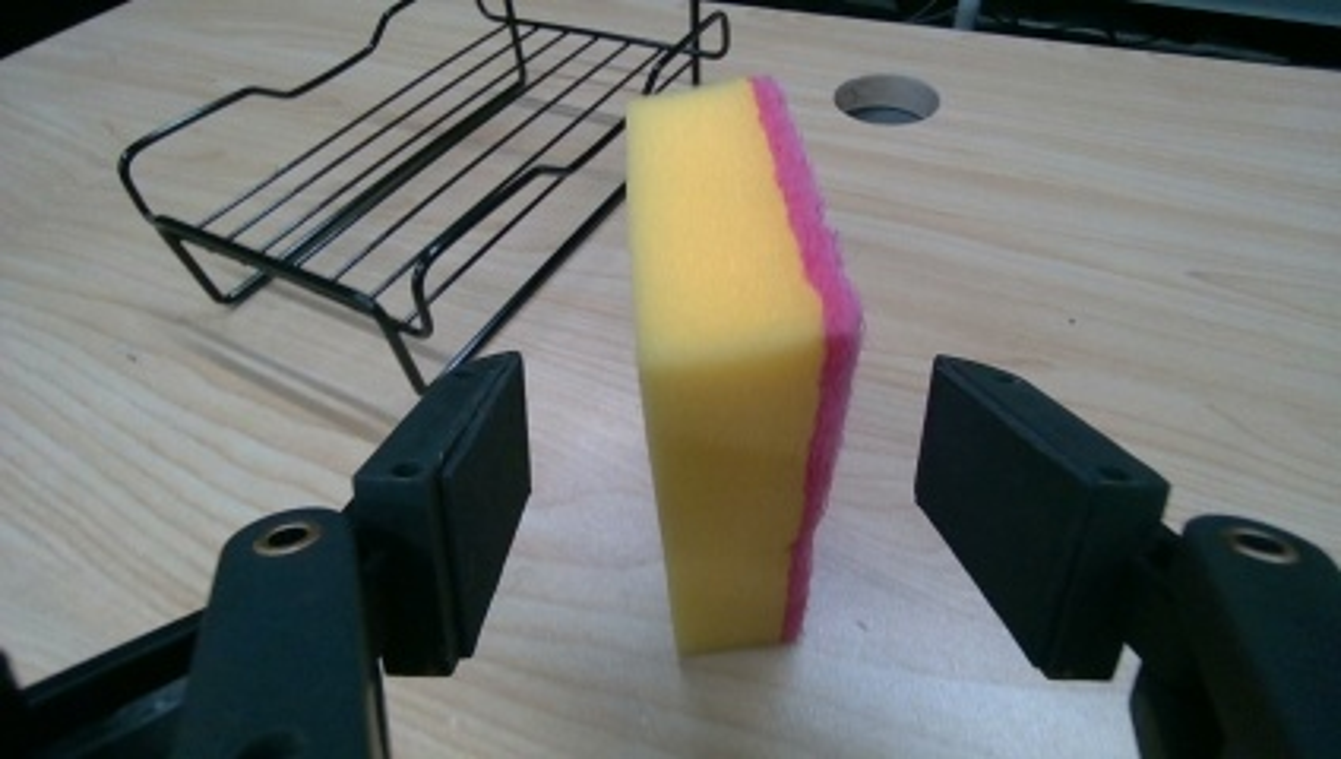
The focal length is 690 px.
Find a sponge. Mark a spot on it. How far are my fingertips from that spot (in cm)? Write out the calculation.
Where the fingertips would meet: at (723, 419), depth ≈ 11.2 cm
Sponge: at (747, 308), depth ≈ 9.1 cm
Ahead = object depth − fingertip depth = 9.1 − 11.2 = -2.1 cm
Right of the fingertips ≈ 0.2 cm
Down from the fingertips ≈ -1.6 cm
Total distance = √(ahead² + right² + down²) = √((-2.1)² + 0.2² + (-1.6)²) = 2.6 cm
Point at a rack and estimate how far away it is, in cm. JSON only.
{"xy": [406, 185], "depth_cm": 31.7}
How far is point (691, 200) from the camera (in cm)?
10.8
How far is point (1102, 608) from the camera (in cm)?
7.1
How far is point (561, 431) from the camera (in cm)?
21.7
